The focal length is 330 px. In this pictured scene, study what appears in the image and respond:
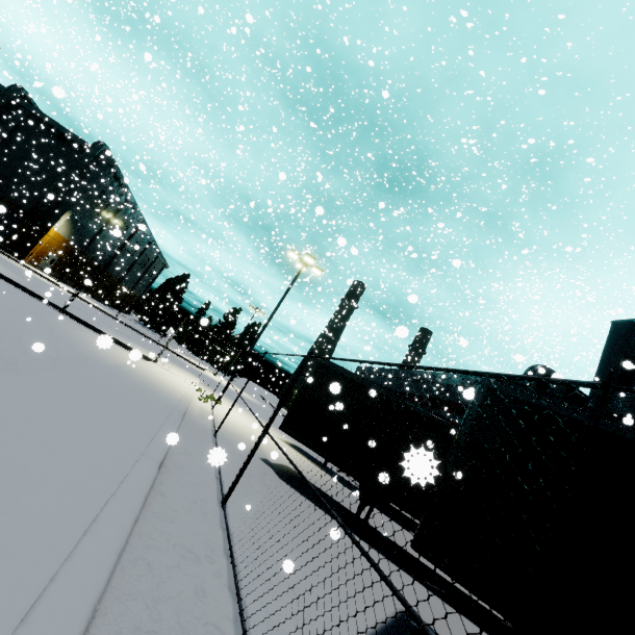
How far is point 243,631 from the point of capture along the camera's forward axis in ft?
10.6

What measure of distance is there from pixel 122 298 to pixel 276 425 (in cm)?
6402

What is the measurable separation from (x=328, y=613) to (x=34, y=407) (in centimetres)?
517

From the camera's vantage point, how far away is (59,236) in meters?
41.2

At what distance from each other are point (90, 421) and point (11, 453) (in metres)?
2.14

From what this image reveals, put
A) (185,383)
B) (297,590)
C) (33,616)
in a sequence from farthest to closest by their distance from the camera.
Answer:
(185,383) > (297,590) > (33,616)

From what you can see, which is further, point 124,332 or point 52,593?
point 124,332

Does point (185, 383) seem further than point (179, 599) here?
Yes

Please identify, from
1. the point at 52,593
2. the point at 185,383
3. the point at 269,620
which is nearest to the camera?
the point at 52,593

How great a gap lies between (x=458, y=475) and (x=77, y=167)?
49.1 meters

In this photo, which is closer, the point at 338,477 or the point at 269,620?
the point at 269,620

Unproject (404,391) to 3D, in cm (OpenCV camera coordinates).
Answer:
(897, 772, 3463)

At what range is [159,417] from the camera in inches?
325

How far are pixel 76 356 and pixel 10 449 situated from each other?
7680 millimetres

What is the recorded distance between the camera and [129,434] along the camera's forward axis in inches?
239

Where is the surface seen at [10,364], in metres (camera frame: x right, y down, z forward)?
(-5.97, 0.92, 6.46)

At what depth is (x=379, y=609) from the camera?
576cm

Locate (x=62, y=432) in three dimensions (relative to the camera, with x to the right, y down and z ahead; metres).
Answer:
(-3.58, 1.62, 4.68)

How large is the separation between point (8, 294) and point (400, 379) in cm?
3265

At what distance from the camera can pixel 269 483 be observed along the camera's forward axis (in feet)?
30.1

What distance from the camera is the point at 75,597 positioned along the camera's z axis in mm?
2369

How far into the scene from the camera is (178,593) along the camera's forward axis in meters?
3.26

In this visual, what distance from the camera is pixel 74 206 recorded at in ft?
129
